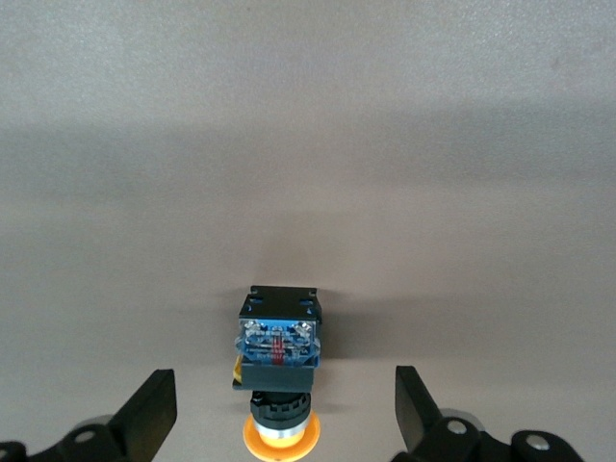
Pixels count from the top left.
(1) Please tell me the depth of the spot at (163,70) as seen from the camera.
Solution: 14.4 centimeters
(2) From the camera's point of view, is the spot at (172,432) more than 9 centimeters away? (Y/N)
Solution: Y
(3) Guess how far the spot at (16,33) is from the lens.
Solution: 14.0 centimeters
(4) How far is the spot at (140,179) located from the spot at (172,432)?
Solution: 14.8 centimeters
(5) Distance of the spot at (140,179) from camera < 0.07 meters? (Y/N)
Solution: N
